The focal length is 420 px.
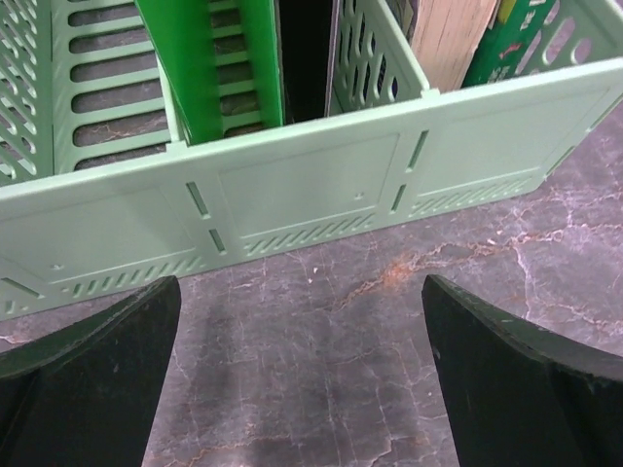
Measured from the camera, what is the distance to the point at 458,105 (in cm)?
13.4

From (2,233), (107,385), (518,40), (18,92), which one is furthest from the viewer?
(18,92)

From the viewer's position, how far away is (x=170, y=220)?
0.15 m

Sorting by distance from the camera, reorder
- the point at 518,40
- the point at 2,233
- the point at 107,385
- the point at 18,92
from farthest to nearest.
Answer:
the point at 18,92 → the point at 518,40 → the point at 2,233 → the point at 107,385

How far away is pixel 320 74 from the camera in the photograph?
0.12 meters

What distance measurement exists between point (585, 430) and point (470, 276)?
0.14 metres

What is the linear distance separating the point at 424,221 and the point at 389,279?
3.7 cm

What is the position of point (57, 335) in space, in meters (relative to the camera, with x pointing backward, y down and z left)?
(-0.093, 0.023, 0.057)

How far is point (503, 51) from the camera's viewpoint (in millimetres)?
182

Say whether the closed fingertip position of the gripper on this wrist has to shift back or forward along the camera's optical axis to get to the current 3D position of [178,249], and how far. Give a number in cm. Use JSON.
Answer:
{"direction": "forward", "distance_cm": 2.5}

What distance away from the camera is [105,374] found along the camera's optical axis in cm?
9.3

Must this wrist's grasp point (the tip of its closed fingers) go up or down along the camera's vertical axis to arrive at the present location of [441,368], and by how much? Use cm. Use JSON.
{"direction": "down", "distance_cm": 2.3}

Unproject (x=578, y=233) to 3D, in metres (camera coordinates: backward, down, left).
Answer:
(-0.212, 0.000, -0.135)

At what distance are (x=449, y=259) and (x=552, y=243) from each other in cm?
5.4

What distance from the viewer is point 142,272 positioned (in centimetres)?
18.6

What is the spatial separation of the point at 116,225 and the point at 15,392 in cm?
8.8

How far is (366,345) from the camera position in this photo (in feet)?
0.62

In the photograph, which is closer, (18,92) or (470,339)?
(470,339)

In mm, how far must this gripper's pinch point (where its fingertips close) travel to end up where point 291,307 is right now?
49

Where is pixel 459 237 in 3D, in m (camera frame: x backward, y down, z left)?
(-0.211, 0.002, -0.074)

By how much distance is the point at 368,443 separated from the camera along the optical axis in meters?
0.17

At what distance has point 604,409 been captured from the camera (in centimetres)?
6.1

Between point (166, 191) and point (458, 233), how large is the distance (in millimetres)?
144

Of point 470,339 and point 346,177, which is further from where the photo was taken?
point 346,177

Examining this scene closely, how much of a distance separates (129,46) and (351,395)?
0.784 ft

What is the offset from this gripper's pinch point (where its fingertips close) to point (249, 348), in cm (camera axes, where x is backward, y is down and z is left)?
(-3.8, 3.2, 2.4)

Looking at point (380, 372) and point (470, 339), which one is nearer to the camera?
point (470, 339)
